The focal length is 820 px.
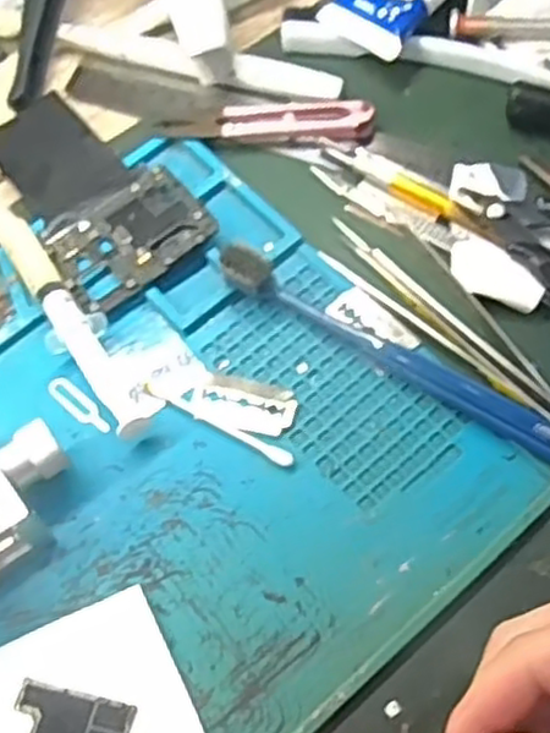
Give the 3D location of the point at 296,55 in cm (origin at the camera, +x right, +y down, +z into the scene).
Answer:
(1.2, -14.2, 43.2)

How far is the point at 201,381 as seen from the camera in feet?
1.150

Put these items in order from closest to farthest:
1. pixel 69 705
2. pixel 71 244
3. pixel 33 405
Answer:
pixel 69 705 → pixel 33 405 → pixel 71 244

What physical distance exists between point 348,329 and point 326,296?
0.78 inches

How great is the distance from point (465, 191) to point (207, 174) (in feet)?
0.379

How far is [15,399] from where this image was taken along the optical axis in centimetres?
34.8

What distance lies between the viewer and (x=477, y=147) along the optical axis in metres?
0.404

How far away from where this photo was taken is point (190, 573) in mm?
310

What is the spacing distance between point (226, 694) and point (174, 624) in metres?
0.033

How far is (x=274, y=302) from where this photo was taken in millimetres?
369

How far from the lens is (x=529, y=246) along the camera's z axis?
14.25 inches

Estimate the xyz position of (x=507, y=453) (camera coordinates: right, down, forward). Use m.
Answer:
(0.093, 0.035, 0.323)

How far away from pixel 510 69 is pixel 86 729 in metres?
0.346

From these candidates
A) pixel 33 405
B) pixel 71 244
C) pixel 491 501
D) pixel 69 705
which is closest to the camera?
pixel 69 705

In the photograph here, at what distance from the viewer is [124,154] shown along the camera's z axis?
41.0cm

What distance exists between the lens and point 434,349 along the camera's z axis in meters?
0.348

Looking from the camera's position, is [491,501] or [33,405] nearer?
[491,501]

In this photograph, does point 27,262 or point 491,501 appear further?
point 27,262

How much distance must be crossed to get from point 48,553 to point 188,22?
0.242 meters

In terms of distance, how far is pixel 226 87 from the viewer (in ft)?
1.413

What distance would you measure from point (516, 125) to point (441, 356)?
128 mm

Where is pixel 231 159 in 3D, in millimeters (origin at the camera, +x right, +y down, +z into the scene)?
(-18, -90, 407)

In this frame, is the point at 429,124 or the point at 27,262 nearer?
the point at 27,262
